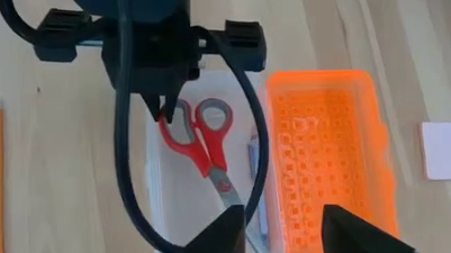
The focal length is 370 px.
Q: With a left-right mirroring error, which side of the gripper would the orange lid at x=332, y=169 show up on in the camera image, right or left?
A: left
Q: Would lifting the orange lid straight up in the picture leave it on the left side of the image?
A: no
